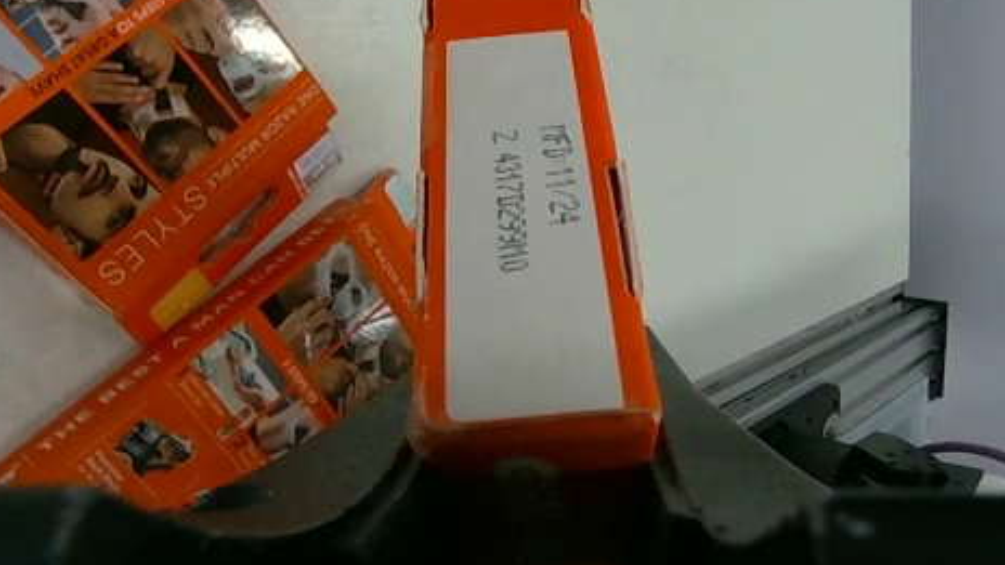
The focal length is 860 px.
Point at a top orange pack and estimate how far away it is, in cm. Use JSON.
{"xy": [533, 369], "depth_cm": 8.6}
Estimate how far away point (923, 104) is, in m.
0.774
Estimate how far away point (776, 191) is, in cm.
57.2
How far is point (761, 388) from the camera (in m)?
0.573
